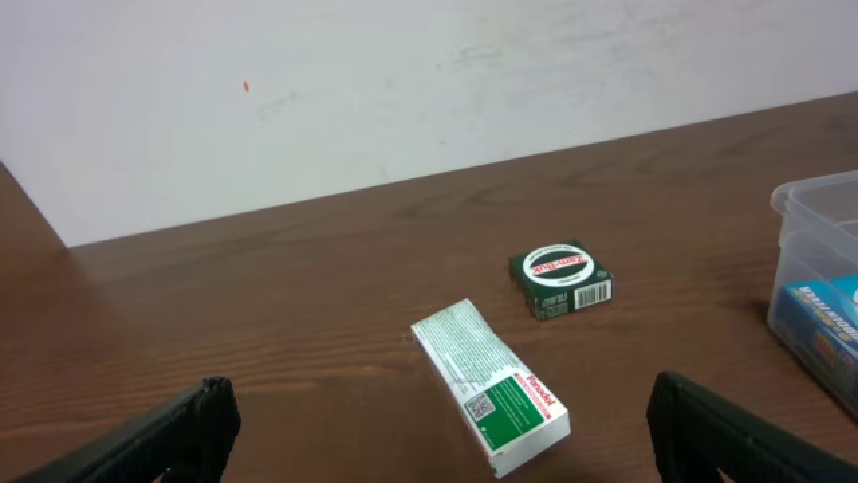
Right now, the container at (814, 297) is 27 centimetres from the gripper tips.
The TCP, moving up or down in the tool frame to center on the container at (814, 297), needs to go 7 centimetres down.
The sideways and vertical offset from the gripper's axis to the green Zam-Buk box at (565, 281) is 10 centimetres to the right and 10 centimetres down.
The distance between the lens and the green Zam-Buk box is 33 centimetres.
